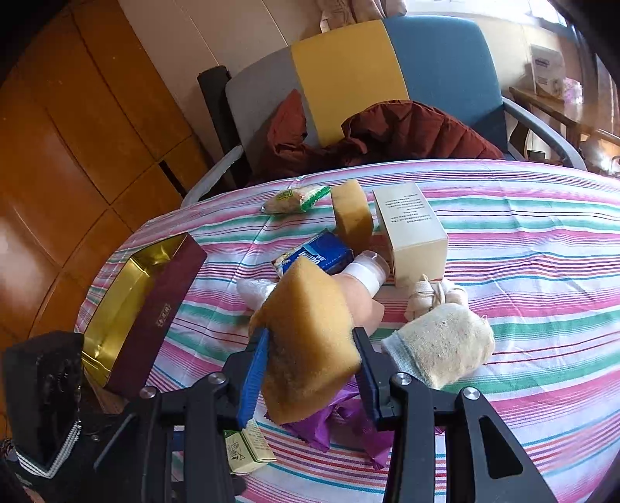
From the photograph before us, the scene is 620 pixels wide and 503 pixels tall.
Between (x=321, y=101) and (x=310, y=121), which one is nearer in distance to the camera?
(x=321, y=101)

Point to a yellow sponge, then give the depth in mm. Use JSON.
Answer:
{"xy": [310, 341], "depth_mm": 93}

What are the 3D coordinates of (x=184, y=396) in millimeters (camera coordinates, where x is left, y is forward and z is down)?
(43, 66, 44)

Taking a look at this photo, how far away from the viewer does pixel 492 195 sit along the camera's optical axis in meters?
0.237

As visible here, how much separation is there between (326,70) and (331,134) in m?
0.269

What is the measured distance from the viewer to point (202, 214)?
0.510 m

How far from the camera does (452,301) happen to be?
159 mm

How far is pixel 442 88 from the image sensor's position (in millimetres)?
533

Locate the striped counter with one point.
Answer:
(523,271)

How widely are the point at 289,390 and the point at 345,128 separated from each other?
1.899 ft

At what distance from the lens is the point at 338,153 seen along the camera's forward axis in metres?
0.616

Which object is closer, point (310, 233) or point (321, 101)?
point (310, 233)

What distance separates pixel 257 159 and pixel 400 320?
103.8 cm

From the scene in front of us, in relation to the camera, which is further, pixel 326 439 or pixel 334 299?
pixel 326 439

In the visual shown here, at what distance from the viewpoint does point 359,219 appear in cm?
22.7

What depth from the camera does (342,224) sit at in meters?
0.237

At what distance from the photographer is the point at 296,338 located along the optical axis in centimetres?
9.9

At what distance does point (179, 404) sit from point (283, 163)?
27.94 inches

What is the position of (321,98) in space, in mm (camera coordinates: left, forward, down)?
(-49, 722, -642)
